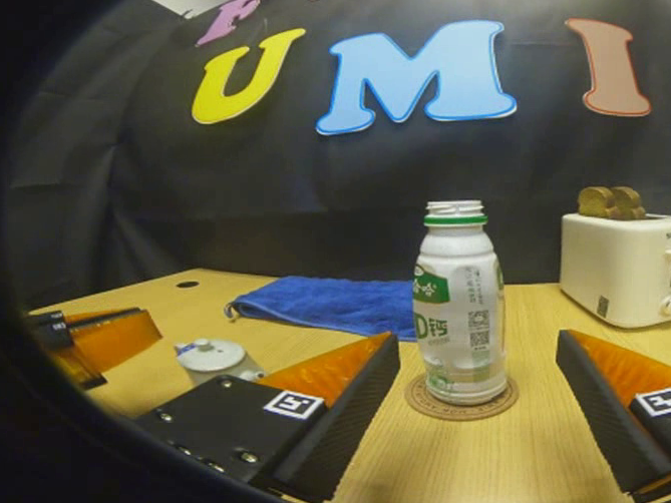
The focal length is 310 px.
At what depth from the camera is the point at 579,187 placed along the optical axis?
1.168ft

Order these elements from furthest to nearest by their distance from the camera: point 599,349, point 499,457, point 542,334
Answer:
point 542,334 → point 499,457 → point 599,349

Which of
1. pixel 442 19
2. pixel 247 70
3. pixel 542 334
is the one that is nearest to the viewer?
pixel 542 334

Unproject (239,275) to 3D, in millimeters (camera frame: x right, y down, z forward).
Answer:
(-258, 68, 741)

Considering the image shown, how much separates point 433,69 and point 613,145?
35.1 centimetres

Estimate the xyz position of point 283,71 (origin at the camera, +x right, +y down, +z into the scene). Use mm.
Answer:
(-174, -444, 564)

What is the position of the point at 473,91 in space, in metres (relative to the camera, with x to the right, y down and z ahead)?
(0.202, -0.304, 0.398)

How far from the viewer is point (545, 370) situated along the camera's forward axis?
19.4cm

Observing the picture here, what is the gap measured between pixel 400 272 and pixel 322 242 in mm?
172

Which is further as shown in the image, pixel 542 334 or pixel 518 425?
pixel 542 334

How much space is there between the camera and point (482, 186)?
436 mm

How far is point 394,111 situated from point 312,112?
0.18 m

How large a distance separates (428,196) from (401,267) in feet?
0.49

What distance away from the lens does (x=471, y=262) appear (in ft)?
0.53

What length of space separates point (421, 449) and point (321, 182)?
52.2 cm

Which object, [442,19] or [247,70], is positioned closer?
[442,19]

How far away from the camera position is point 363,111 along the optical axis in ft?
1.63

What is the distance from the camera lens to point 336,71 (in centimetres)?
50.3

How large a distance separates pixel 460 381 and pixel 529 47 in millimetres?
572

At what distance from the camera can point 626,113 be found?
272 mm

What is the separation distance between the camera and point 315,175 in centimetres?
57.9

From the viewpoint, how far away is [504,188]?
1.378ft

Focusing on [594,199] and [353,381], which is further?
[594,199]
